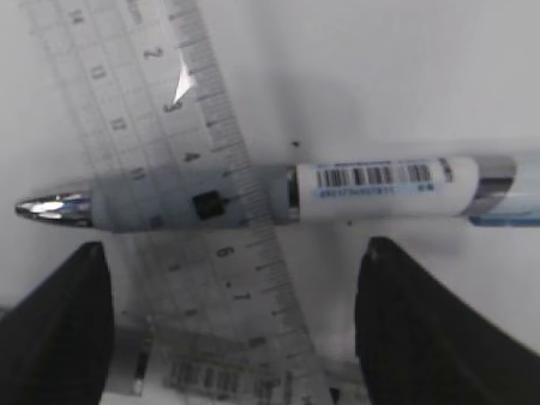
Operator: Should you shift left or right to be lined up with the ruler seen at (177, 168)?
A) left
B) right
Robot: A
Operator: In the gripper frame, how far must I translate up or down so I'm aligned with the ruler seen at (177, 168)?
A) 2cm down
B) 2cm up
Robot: B
